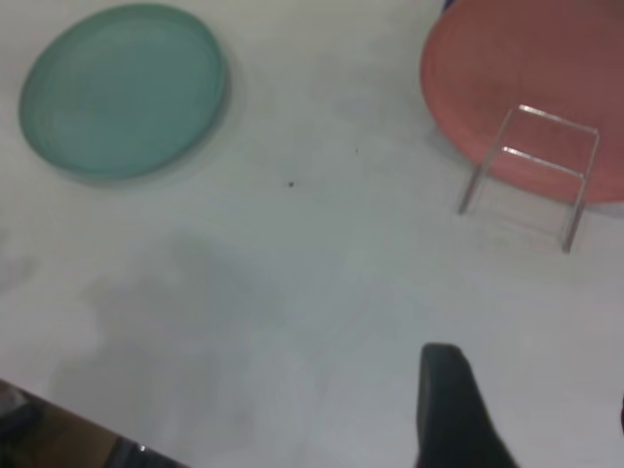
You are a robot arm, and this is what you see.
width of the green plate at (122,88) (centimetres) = 20
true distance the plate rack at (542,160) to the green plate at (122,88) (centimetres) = 39
